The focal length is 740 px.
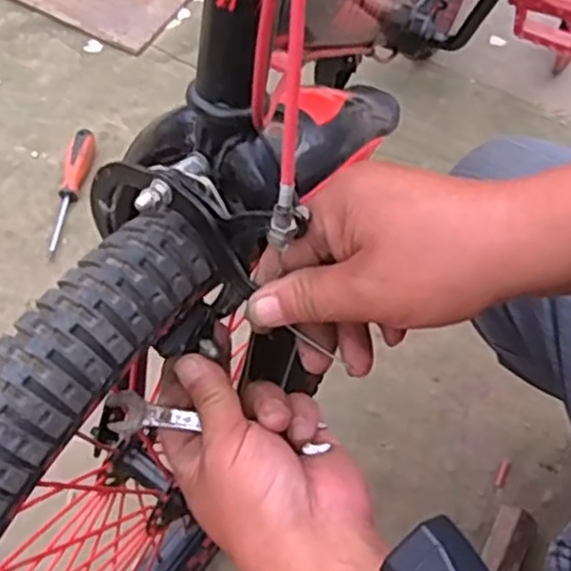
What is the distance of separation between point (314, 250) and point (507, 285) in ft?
0.276

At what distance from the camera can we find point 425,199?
301 mm

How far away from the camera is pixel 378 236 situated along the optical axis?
30.0 centimetres

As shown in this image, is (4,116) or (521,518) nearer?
(521,518)

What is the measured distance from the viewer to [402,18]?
73.0 centimetres

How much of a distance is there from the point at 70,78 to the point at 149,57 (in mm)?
120

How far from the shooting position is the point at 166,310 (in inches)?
13.79

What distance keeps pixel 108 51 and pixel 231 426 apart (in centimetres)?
88.5

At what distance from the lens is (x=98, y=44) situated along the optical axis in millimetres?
1112

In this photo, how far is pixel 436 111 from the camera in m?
1.065

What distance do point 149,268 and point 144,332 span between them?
30mm

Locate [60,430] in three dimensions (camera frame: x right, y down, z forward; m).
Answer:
(-0.099, 0.064, 0.320)

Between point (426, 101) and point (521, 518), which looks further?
point (426, 101)

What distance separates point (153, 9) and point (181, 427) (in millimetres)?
908

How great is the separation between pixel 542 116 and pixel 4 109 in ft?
2.536

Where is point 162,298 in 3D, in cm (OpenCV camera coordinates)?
(-5.8, 0.6, 34.9)

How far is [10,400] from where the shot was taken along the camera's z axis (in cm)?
31.2

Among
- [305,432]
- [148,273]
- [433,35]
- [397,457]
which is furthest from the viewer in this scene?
[397,457]

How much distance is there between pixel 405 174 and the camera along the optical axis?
315 millimetres

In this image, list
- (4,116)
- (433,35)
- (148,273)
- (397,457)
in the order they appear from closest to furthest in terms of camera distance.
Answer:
(148,273), (433,35), (397,457), (4,116)

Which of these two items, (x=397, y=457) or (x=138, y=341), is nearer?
(x=138, y=341)

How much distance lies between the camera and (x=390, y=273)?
11.77 inches

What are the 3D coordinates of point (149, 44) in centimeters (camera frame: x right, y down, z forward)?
(-20.5, -36.3, 110.8)
